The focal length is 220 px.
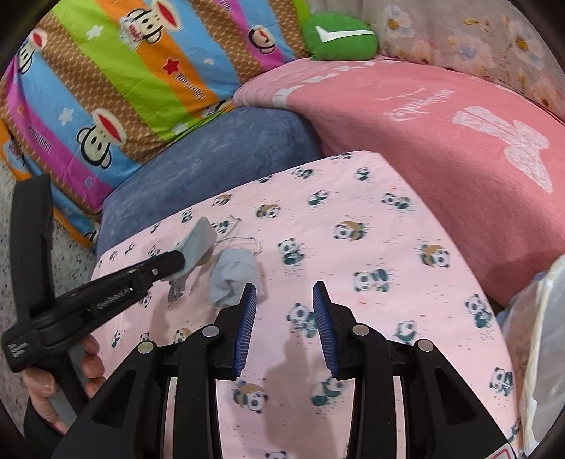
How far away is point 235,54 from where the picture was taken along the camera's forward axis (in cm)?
61.1

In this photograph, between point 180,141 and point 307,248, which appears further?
point 180,141

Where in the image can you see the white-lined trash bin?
(540,353)

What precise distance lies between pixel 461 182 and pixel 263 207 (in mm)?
301

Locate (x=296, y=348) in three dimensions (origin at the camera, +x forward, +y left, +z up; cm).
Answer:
(17.9, -1.1, -10.0)

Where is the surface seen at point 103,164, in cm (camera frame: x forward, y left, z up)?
(56.0, 65.3, 26.5)

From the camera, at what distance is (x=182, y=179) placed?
48.7 cm

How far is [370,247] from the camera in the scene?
0.219 m

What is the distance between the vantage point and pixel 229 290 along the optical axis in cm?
20.4

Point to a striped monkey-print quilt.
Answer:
[106,71]

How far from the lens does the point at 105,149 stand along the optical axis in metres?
0.537

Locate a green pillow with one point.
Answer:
(339, 35)

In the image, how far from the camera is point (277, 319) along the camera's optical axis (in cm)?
20.1

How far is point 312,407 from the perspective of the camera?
14.0cm

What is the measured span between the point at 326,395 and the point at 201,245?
0.594 feet

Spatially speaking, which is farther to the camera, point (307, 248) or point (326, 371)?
point (307, 248)

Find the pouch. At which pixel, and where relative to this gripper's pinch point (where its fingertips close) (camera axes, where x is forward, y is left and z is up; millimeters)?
(200, 244), offset (76, 84, 30)

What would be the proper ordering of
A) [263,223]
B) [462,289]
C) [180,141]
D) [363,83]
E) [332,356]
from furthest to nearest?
[180,141]
[363,83]
[263,223]
[462,289]
[332,356]

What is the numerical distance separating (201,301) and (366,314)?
0.181 m

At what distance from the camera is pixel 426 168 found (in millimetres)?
288

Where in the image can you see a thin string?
(258, 246)

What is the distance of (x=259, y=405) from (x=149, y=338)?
170 mm
